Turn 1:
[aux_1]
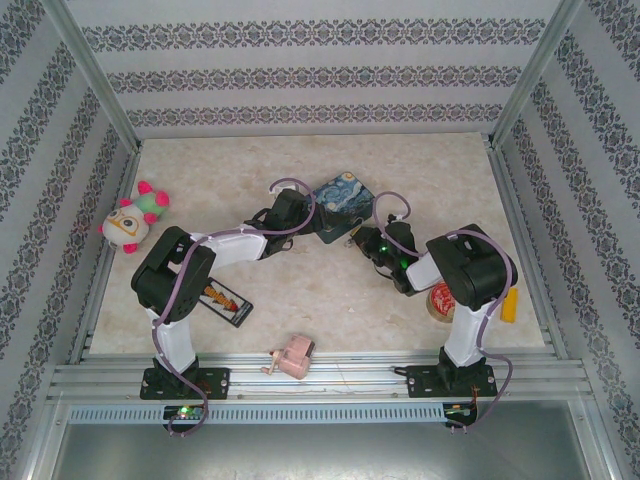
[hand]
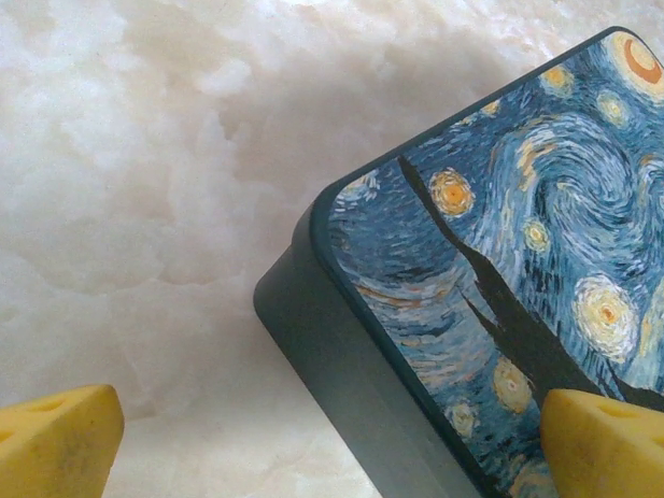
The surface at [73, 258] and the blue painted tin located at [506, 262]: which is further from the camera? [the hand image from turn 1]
surface at [73, 258]
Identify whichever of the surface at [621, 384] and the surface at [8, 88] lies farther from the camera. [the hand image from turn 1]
surface at [8, 88]
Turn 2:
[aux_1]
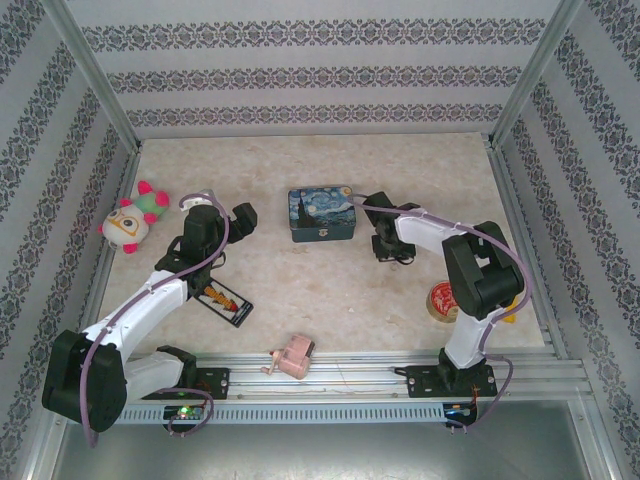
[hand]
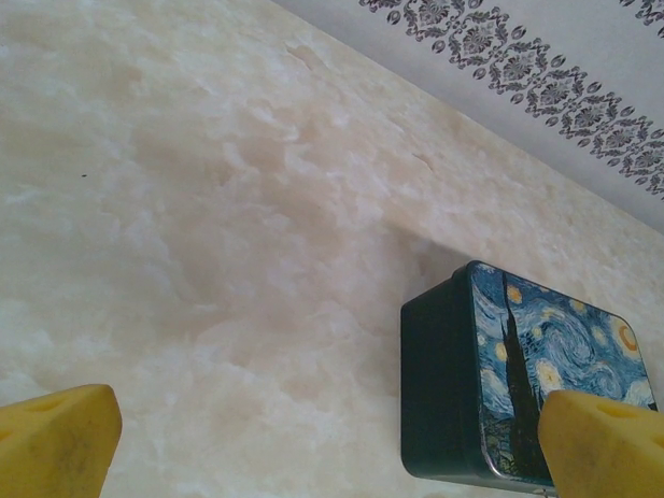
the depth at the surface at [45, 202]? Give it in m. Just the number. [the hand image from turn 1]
0.140
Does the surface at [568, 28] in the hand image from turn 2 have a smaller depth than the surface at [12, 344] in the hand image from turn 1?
No
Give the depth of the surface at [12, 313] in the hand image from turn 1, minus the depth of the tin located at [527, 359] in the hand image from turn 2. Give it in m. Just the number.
-0.132
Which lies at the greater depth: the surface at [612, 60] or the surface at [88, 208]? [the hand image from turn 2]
surface at [612, 60]
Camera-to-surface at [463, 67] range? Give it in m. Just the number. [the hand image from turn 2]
0.484
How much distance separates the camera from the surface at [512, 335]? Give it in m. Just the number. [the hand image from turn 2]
0.262
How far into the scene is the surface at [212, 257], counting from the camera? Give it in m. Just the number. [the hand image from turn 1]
0.156
